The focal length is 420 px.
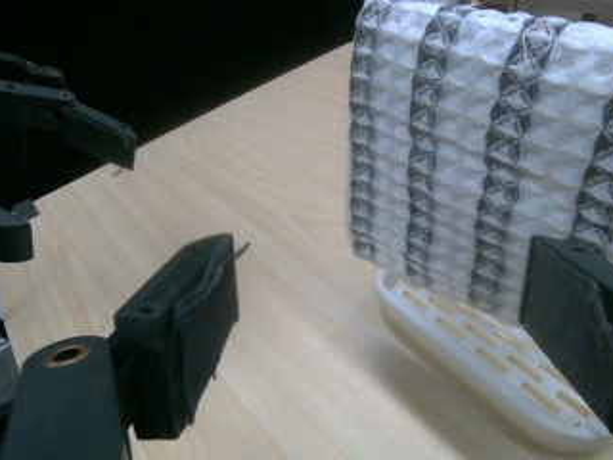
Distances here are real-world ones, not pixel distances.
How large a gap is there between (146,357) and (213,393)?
23.1cm

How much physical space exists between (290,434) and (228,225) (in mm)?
210

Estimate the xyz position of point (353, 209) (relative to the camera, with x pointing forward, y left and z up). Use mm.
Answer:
(224, -26, 11)

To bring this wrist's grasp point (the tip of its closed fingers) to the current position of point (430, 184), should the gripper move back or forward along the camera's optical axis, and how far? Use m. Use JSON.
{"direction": "forward", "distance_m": 0.068}

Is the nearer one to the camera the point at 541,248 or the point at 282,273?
the point at 541,248

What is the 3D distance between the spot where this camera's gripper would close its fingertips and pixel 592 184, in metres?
0.077

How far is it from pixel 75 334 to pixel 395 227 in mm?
284

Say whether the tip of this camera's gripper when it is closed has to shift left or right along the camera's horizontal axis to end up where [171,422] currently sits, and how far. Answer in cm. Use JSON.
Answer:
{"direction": "left", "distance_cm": 4.0}

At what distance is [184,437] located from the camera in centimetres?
26.2

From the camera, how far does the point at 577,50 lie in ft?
0.383

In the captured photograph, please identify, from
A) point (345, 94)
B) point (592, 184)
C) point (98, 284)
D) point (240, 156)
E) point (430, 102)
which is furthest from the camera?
point (345, 94)

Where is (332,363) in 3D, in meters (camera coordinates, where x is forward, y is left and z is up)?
(0.276, -0.018, -0.088)

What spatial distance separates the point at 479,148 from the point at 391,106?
44mm

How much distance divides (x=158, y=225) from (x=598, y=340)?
0.408 meters

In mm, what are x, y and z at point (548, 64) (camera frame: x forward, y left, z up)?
(122, -75, 51)

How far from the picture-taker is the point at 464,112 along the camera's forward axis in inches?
5.90

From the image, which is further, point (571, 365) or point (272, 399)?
point (272, 399)

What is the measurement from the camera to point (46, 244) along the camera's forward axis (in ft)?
1.444

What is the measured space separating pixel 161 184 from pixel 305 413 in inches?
12.55

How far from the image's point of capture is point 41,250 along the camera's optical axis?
0.435m

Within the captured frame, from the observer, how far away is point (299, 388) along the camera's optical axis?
268mm

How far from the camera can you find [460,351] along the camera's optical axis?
233mm

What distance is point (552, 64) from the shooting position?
0.399ft

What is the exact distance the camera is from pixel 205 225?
411mm

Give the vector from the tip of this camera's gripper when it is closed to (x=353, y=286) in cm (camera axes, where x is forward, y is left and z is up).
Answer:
(20.7, -1.8, -3.7)

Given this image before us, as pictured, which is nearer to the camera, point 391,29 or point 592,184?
point 592,184

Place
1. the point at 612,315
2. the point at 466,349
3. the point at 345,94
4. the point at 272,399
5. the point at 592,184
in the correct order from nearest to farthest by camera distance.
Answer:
the point at 612,315 < the point at 592,184 < the point at 466,349 < the point at 272,399 < the point at 345,94
